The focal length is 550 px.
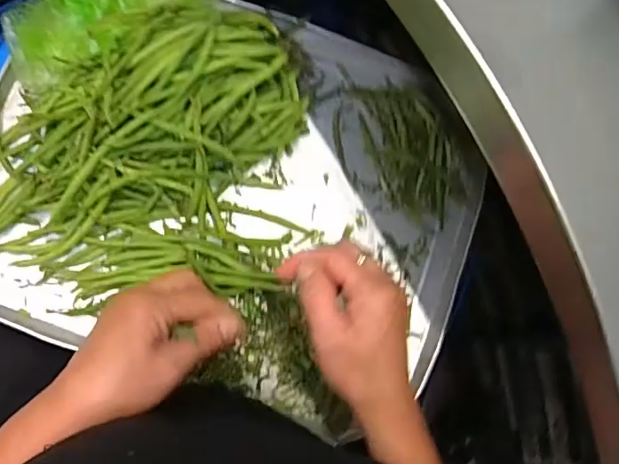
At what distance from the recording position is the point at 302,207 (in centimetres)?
49.4

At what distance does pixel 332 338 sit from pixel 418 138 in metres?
0.260

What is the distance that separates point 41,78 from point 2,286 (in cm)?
18.8

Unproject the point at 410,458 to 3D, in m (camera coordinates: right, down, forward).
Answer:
(0.073, 0.146, 0.342)

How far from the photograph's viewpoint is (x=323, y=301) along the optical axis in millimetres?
331

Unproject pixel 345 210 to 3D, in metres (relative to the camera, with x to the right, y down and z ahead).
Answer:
(0.033, -0.020, 0.502)

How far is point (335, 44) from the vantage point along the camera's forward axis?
532mm

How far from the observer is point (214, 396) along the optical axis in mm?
334

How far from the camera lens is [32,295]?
417 millimetres

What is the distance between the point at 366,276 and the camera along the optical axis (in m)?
0.338

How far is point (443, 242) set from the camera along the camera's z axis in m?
0.509

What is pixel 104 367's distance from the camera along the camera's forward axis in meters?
0.292

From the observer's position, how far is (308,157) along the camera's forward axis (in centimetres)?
50.2

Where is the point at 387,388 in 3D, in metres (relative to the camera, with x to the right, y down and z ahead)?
(0.051, 0.095, 0.332)
